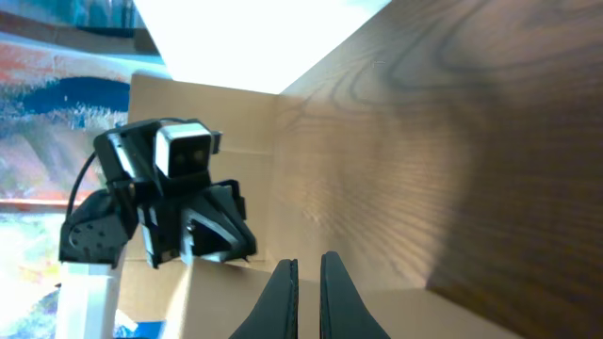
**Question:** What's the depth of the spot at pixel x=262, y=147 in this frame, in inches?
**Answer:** 42.8 in

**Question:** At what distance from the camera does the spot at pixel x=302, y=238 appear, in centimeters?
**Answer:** 71.2 cm

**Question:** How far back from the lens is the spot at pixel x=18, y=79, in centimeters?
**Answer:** 90.6 cm

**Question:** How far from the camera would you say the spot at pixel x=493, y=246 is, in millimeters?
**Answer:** 242 mm

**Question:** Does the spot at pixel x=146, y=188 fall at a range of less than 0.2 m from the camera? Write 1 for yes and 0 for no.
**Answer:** 0

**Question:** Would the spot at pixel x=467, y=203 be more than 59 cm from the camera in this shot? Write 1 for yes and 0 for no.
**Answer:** 0

